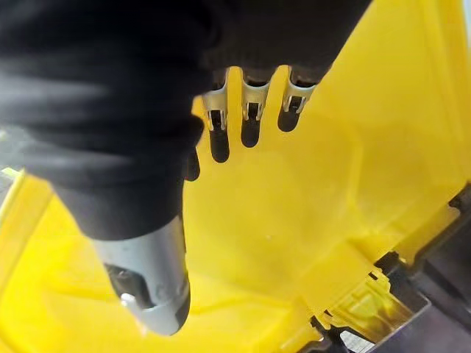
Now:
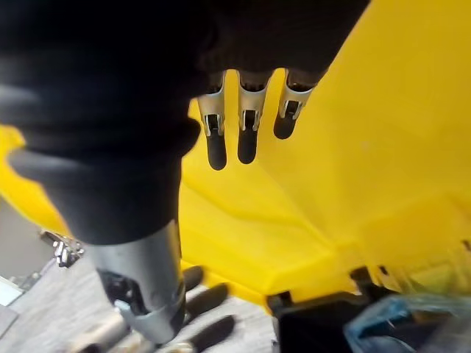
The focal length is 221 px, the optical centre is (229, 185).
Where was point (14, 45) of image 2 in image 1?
on the gripper
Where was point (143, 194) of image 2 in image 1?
on the gripper
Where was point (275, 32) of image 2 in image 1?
on the gripper
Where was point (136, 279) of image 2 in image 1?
on the gripper
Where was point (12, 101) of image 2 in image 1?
on the gripper
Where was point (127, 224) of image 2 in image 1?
on the gripper
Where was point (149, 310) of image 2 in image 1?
on the gripper
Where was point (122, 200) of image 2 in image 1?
on the gripper
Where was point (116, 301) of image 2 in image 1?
on the gripper
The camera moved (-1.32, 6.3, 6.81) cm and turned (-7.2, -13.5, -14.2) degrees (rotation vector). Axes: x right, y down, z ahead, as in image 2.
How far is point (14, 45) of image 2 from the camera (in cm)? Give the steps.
Match in image 1: it moves with the camera, so can't triangulate
Depth by eye ≈ 3.2 cm
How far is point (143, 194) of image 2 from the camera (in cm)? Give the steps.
Match in image 1: it moves with the camera, so can't triangulate
Depth by eye ≈ 5.9 cm
